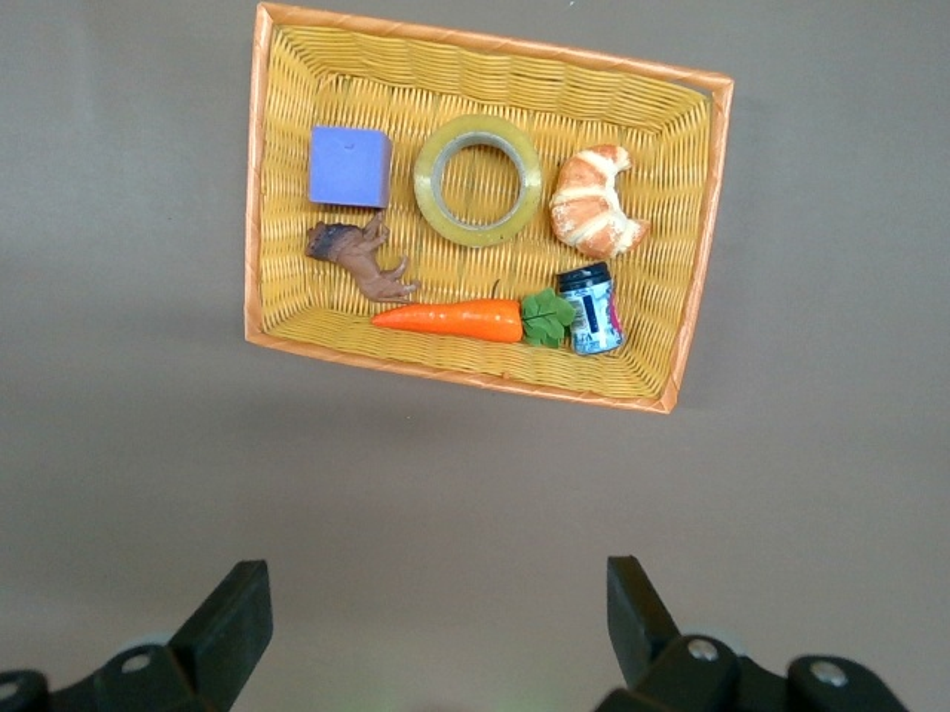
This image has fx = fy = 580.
Q1. How far must the arm move sideways so the gripper is aligned with the carrot seen at <490, 319>?
A1. right 0.025 m

Q2. Estimate how much forward motion is left before the fingertips draw level with the purple cube.
A2. 0.345 m

Q3. How far apart are the jaw tips and the brown toy animal seen at <351, 245>?
A3. 0.414 m

Q4. Tell the distance of the fingers tips to the small can.
A4. 0.389 m

Q5. From the jaws, how far left or right is the purple cube?
A5. left 0.094 m

